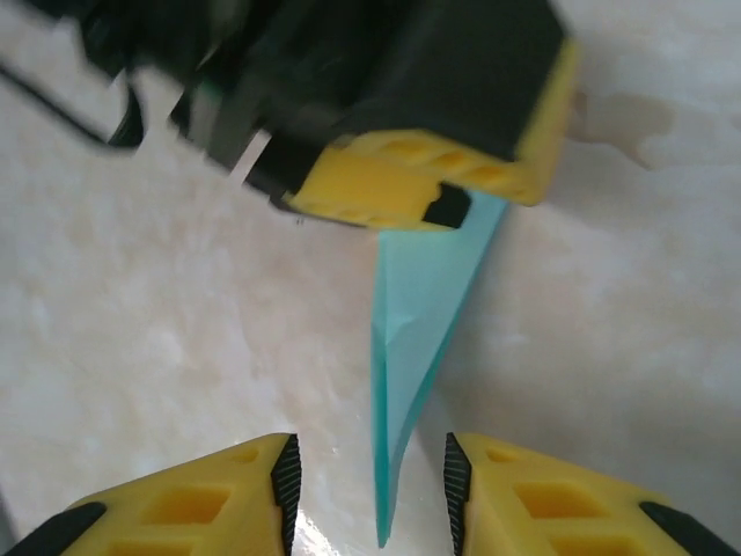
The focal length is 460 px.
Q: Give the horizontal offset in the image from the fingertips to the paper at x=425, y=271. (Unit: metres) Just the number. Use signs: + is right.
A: +0.020
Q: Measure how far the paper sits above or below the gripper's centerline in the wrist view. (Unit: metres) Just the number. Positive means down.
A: -0.004
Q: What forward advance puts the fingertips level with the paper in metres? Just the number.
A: 0.083
